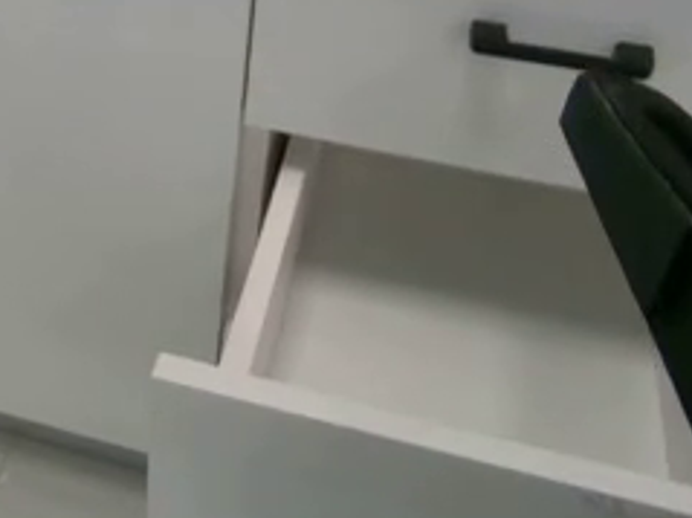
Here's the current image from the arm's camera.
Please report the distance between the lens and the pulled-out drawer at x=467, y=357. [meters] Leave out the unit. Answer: 0.774
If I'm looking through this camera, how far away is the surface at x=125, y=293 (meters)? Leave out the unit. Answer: 0.784
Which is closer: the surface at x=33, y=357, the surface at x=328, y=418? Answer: surface at x=328, y=418
